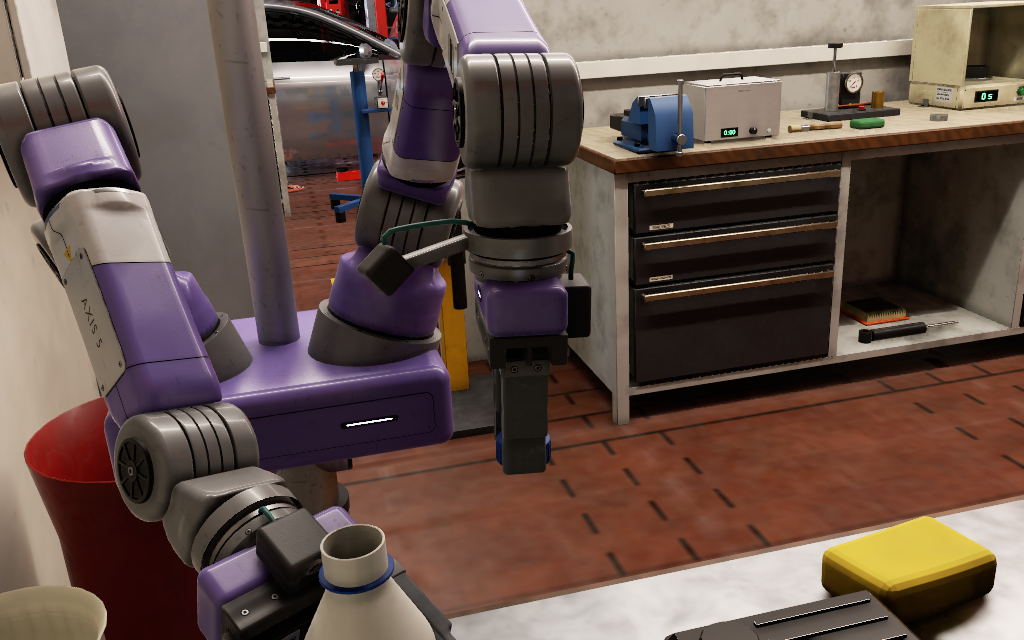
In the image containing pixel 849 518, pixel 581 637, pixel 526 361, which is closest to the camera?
pixel 526 361

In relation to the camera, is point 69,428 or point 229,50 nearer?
point 229,50

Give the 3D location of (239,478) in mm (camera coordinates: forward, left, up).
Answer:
(557, 169, -98)

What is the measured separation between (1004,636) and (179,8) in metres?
2.26

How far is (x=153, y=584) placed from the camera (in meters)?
1.48

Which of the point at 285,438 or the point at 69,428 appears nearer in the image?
the point at 285,438

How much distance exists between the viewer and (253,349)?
1.12m

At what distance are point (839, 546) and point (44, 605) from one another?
0.58 metres

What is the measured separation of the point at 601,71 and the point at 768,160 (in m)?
0.81

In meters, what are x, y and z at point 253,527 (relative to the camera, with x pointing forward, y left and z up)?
(0.514, 0.148, -0.119)

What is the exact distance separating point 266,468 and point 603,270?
6.808 ft

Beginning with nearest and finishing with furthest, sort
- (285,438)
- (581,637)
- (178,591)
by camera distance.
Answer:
(581,637) → (285,438) → (178,591)

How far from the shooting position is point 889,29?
3.65 m

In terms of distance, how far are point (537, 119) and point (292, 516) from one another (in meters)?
0.27

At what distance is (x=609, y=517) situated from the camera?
2.51 m

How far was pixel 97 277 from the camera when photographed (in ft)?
1.95

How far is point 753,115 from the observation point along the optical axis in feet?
9.57

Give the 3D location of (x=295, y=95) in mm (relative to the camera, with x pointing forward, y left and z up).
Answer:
(7497, 1803, 1869)

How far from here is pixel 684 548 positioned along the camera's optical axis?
7.711 ft

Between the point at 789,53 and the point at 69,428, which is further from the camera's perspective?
the point at 789,53

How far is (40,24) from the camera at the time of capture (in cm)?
180.4

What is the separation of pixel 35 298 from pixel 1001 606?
200.5 centimetres

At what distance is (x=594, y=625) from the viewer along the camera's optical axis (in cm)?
71.2
